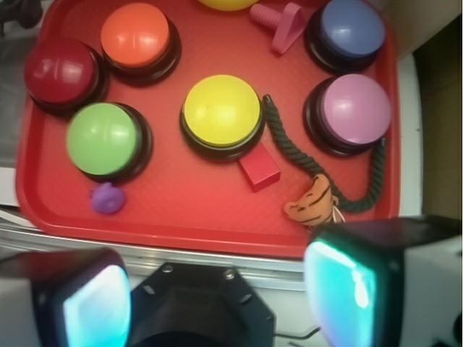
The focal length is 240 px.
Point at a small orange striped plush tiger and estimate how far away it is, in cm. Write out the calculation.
Pixel: (315, 209)
Edge pixels: (290, 218), (334, 196)
Apparent span = sqrt((334 - 290)^2 + (218 - 196)^2) = 49 px
Physical span ≈ 4.7 cm
Distance from the camera = focal length * physical span / apparent span = 240 * 4.7 / 49 = 23.0 cm
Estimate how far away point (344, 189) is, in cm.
25.5
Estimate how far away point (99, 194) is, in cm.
23.4
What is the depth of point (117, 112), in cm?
22.7
